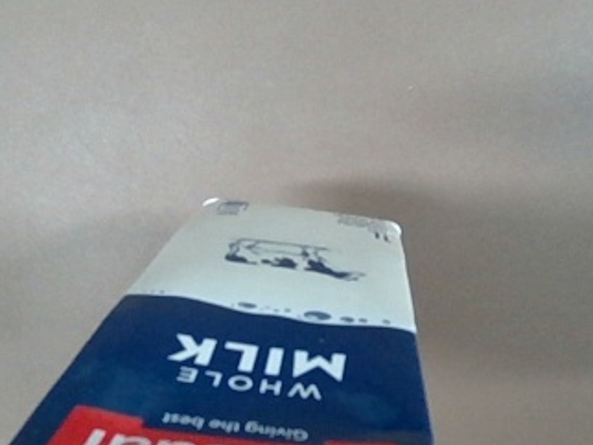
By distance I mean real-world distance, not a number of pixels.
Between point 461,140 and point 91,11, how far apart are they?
0.635 feet

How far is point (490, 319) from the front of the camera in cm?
36.9

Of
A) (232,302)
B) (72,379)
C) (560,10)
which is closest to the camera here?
(72,379)

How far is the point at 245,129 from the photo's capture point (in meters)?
0.36

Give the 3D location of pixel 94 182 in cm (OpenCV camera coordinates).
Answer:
(-10.4, -2.0, 37.0)

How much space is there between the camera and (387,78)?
35.8 cm

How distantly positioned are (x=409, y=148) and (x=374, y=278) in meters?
0.19

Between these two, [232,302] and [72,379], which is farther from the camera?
[232,302]

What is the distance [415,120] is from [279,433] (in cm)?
27.0

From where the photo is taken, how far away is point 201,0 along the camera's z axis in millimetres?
358

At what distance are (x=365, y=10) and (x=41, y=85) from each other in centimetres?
16.6

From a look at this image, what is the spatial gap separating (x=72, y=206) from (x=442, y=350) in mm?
208

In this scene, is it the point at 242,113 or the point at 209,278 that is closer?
the point at 209,278

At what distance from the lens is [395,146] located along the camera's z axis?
36.2 cm

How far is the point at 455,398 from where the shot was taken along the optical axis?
1.230ft

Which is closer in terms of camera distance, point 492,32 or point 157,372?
point 157,372

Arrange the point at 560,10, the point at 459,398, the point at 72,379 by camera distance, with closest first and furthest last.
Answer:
the point at 72,379, the point at 560,10, the point at 459,398

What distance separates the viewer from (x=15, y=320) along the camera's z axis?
0.38m

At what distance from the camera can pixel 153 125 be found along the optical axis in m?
0.37

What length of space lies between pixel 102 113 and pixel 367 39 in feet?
0.45

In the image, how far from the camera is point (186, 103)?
0.36 meters

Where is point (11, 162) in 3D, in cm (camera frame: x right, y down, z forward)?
(-14.8, -3.1, 37.1)

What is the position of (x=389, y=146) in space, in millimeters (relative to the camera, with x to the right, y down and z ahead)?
(46, -37, 362)
